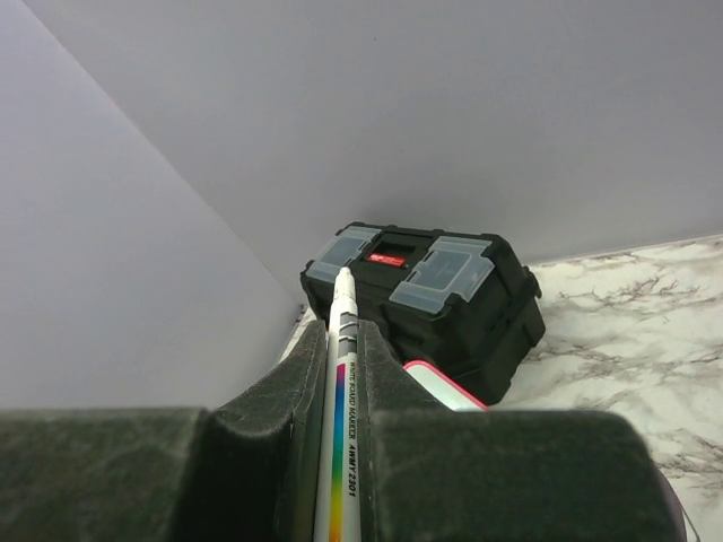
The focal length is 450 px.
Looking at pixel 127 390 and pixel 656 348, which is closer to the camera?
pixel 656 348

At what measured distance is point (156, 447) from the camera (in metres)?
0.033

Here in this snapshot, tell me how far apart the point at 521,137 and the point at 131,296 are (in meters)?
0.775

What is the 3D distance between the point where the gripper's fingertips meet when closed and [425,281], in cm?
51.0

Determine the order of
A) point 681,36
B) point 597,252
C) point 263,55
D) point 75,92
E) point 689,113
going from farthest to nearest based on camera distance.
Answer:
point 75,92
point 597,252
point 263,55
point 689,113
point 681,36

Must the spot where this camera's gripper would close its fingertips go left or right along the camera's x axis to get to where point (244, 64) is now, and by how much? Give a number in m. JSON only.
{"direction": "left", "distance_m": 0.205}

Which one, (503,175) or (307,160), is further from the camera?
(307,160)

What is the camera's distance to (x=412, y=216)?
2.916 feet

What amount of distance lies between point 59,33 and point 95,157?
0.807ft

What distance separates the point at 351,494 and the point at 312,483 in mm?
11

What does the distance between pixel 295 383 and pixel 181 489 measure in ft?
0.180

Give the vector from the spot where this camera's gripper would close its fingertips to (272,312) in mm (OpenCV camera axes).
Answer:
(-234, 82, 1012)

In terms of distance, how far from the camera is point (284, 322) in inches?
46.75

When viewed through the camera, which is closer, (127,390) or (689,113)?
(689,113)

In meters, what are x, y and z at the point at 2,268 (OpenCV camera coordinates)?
(-0.587, -0.009, 0.711)

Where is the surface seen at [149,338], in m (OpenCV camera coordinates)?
(-0.431, 0.130, 0.885)

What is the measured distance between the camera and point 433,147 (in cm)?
76.7

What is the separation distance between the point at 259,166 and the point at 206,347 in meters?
0.414

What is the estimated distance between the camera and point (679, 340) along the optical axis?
23.89 inches

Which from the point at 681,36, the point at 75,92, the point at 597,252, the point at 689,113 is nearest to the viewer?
the point at 681,36

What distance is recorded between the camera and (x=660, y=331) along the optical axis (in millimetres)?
630

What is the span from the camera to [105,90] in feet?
2.990

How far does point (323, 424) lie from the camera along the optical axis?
0.108 meters

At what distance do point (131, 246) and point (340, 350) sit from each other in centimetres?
88.9

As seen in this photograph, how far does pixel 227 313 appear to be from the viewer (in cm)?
104.5

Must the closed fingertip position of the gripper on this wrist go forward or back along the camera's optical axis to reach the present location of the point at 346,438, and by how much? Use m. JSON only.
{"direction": "back", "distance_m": 0.049}

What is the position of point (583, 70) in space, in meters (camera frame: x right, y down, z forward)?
(0.302, -0.280, 0.605)
